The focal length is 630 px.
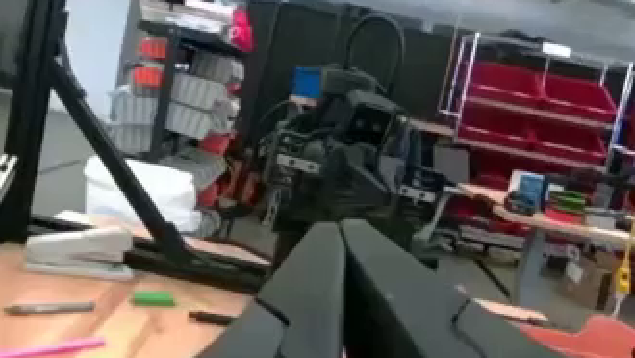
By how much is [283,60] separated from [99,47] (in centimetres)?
170.3

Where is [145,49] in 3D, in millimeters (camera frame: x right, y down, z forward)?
(-774, -582, 2712)

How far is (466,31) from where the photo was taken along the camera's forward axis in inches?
181.50

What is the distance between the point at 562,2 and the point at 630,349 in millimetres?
4591

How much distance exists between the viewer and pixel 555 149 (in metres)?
3.97

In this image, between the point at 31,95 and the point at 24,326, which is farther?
the point at 31,95

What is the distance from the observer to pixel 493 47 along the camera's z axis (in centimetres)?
449.5

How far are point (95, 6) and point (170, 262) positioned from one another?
461.9 centimetres

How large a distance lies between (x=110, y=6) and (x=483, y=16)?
2931 mm

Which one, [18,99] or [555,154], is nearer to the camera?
[18,99]

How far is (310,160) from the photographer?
0.60 m

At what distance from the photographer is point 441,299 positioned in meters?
0.08

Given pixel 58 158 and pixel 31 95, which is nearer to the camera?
pixel 31 95

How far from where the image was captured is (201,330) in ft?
2.12

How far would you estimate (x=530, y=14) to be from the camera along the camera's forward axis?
474.8 cm

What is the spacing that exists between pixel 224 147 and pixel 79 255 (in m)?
2.48

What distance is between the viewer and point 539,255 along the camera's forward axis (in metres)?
2.76

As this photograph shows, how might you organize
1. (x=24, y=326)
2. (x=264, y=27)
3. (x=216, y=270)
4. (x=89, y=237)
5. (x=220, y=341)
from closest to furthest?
1. (x=220, y=341)
2. (x=24, y=326)
3. (x=89, y=237)
4. (x=216, y=270)
5. (x=264, y=27)

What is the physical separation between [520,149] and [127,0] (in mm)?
3179

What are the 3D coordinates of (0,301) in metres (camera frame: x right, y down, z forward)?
(-0.311, 0.120, 0.597)

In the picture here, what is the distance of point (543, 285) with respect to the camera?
372.4cm

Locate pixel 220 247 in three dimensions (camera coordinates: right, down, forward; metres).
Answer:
(-0.139, 0.095, 0.879)

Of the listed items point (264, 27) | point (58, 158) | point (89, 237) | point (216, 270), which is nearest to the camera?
point (89, 237)
